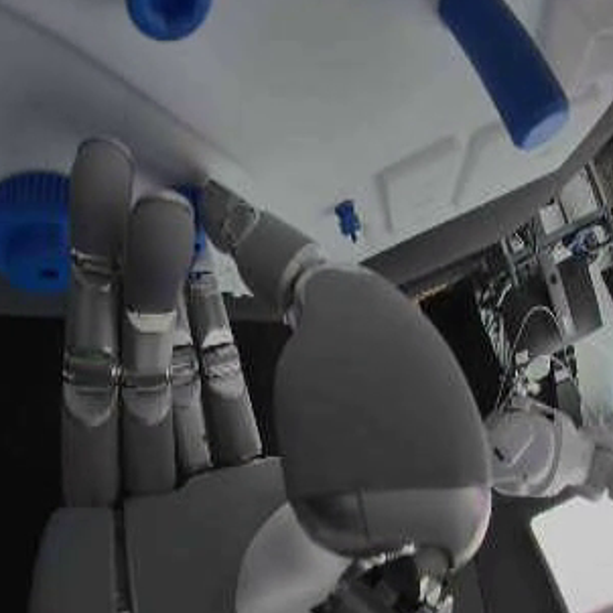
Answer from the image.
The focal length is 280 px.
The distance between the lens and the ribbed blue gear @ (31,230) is 6.6 cm.
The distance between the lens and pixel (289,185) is 13.7 cm.
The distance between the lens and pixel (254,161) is 11.0 cm.
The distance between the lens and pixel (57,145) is 5.9 cm.
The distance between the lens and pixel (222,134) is 9.0 cm.
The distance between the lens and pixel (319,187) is 14.9 cm.
